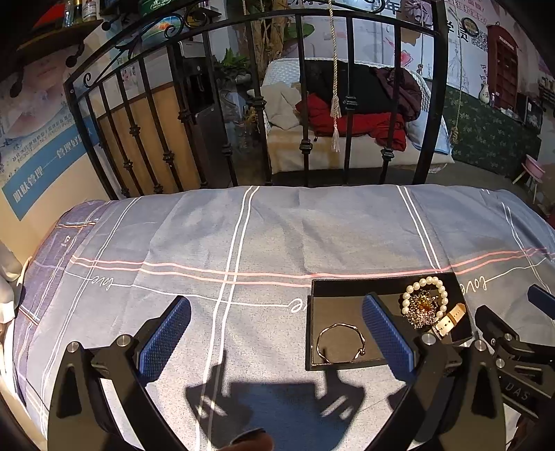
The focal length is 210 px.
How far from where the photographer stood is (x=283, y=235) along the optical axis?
0.32m

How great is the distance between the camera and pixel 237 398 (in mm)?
169

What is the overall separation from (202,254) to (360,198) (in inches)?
11.40

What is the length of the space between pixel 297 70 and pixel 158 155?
41.72 inches

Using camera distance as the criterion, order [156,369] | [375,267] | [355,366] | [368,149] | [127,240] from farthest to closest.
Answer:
[368,149] → [127,240] → [375,267] → [355,366] → [156,369]

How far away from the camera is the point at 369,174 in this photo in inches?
38.97

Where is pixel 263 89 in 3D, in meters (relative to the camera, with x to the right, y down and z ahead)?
(-0.082, -0.858, 1.048)

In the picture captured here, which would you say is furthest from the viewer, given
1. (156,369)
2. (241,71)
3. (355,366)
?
(241,71)

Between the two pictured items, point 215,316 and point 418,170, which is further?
point 418,170

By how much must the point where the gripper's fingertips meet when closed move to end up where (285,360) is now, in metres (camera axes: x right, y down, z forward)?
(0.010, 0.101, 0.071)

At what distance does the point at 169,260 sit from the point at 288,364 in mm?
228

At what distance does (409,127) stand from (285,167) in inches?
29.90

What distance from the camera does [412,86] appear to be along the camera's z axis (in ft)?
2.98

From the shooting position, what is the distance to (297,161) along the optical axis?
1002mm

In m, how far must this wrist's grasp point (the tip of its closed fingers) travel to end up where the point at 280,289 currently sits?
0.14

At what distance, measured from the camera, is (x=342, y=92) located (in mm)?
890

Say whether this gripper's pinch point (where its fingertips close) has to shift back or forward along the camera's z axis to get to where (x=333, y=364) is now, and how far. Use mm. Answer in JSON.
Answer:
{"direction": "forward", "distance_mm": 41}

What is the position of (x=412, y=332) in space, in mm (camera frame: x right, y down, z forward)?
(53, 38, 64)

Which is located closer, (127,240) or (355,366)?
(355,366)

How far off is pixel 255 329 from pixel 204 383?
0.292 ft

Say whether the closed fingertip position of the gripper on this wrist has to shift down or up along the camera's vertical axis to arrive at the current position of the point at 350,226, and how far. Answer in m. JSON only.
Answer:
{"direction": "up", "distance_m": 0.047}

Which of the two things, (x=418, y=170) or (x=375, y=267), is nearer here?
(x=375, y=267)

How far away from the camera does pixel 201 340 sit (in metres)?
0.22

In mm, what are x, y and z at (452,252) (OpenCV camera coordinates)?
(287, 30, 260)

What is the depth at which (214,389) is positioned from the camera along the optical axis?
0.574 ft

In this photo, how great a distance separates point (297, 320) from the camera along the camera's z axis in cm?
23.4

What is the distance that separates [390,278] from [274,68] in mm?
1441
